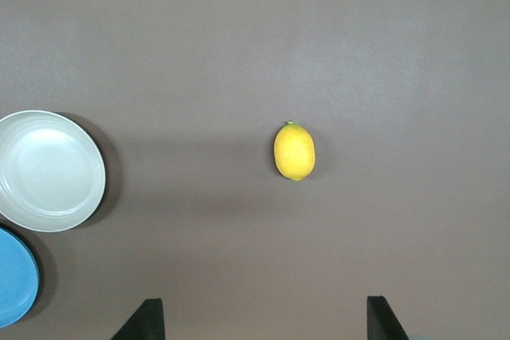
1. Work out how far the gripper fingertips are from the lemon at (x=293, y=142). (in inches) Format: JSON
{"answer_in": 14.9}
